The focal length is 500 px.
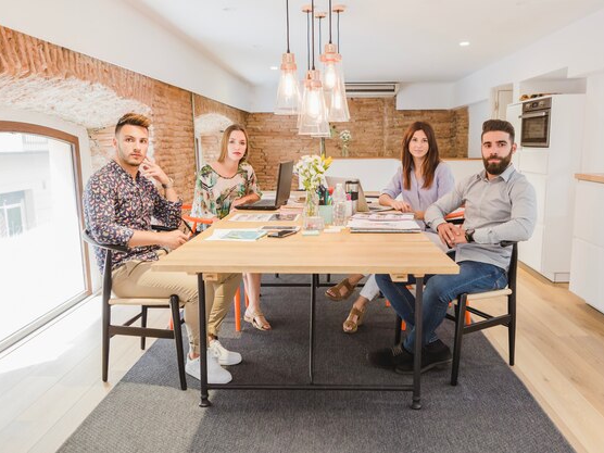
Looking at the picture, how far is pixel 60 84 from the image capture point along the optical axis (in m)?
3.36

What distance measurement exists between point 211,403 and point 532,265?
3.68 meters

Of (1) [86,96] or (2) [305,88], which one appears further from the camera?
(1) [86,96]

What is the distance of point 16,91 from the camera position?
3114 mm

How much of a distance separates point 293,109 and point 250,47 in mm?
3124

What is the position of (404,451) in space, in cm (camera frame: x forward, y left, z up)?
(203, -42, -92)

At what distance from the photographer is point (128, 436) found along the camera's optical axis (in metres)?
2.20

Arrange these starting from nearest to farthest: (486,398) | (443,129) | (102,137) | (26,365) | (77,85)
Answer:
(486,398)
(26,365)
(77,85)
(102,137)
(443,129)

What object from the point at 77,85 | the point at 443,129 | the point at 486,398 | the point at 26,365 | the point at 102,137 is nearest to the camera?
the point at 486,398

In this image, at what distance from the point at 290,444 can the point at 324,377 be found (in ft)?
2.07

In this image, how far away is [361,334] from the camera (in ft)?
10.9

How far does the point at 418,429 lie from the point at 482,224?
1217 millimetres

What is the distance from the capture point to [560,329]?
337cm

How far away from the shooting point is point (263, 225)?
9.42 ft

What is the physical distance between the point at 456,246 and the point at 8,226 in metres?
2.96

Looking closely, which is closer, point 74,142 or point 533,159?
point 74,142

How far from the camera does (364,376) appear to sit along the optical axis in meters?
2.71

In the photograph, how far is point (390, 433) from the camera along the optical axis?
2.15 m

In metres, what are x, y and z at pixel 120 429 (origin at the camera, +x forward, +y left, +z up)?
(2.25, 0.81, -0.91)

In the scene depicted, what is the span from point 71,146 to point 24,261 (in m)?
1.03

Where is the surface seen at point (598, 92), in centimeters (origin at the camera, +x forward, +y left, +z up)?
(442, -268, 121)

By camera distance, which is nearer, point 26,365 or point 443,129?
point 26,365

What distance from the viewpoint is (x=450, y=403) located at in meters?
2.39
